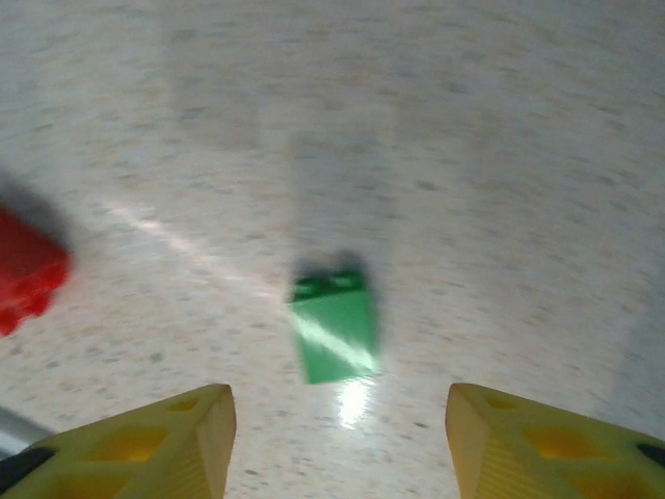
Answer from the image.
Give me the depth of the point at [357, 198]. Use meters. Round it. Roughly 0.16 meters.
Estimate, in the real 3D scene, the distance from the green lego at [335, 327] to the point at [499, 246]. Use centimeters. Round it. I'd say 7 centimeters.
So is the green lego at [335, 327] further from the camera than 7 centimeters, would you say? Yes.
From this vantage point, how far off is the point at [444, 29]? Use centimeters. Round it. Roughly 14 centimeters from the viewpoint.
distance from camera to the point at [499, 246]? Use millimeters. Looks like 165 millimeters.
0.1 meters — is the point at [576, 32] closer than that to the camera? No.
